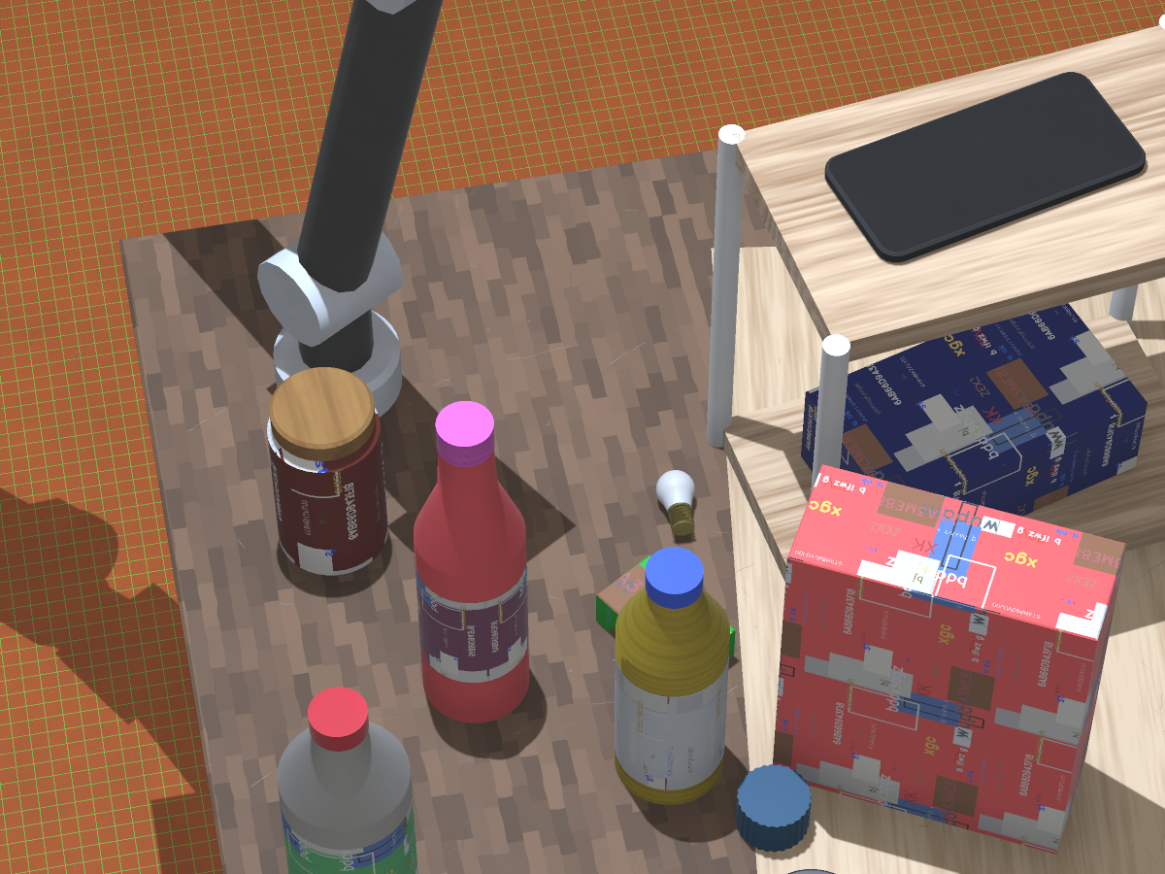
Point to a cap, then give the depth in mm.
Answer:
(773, 808), 1978 mm

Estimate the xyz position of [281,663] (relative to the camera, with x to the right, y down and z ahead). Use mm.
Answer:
(-170, 128, 2069)

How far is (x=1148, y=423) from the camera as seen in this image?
2151mm

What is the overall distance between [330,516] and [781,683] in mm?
282

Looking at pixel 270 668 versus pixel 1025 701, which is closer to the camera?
pixel 1025 701

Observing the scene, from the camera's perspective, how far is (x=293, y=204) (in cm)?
319.0

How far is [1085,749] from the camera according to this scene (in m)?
2.001

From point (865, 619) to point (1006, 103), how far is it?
29.5 cm

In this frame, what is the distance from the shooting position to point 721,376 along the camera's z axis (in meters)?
2.110

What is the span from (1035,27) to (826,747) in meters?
1.468

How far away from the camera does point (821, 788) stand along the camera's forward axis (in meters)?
2.014

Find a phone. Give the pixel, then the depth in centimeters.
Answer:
[983, 166], 193.4 centimeters

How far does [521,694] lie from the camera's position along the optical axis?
204.8 cm

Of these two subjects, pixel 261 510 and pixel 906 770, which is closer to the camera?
pixel 906 770

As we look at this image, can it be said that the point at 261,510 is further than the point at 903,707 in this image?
Yes

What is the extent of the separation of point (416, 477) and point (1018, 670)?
1.428ft

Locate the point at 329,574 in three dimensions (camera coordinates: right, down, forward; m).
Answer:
(-0.144, 0.078, 2.098)

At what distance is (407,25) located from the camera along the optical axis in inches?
72.47

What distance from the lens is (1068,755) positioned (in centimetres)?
191.3
